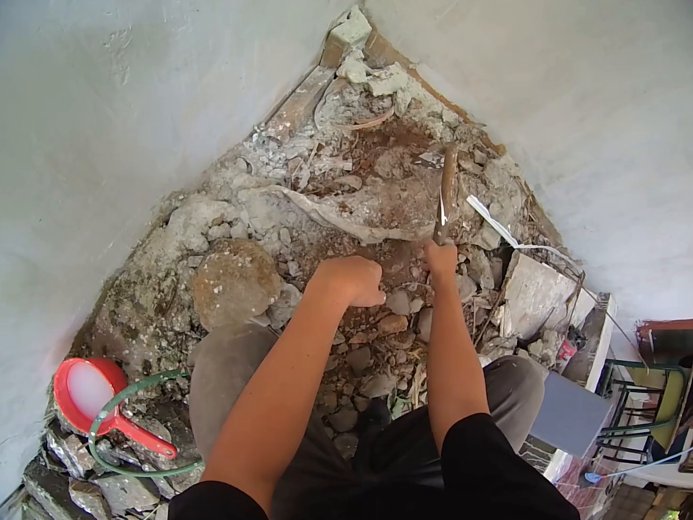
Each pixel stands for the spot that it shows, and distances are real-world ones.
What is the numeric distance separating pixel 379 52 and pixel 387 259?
0.581 m

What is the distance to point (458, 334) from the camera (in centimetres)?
41.6

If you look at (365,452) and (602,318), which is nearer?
(365,452)

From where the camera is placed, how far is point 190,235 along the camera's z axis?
546 mm

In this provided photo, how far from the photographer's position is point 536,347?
72.5cm

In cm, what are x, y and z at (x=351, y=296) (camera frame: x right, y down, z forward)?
(0.6, 4.0, 31.3)

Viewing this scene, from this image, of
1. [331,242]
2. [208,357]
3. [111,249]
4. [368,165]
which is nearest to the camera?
[208,357]

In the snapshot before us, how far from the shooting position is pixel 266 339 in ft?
1.056

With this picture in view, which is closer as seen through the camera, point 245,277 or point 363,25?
point 245,277

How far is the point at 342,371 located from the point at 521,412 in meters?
0.430

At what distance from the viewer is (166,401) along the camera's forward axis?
502mm

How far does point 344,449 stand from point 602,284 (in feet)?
3.730

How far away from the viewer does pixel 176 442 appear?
1.534 ft

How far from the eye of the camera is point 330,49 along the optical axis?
0.593 m

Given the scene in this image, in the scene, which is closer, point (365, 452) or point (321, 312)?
point (321, 312)

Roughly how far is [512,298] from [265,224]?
686mm

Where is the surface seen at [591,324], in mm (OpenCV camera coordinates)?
(981, 255, 824)

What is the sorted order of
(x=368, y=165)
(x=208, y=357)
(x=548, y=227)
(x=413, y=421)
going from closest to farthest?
(x=208, y=357), (x=413, y=421), (x=368, y=165), (x=548, y=227)

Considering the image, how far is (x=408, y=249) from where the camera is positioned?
66.3 centimetres

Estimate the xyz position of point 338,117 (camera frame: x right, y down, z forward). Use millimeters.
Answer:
(-24, -400, 744)

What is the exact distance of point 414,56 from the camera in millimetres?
610

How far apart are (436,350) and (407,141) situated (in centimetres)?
54.6

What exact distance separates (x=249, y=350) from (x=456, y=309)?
32.9cm
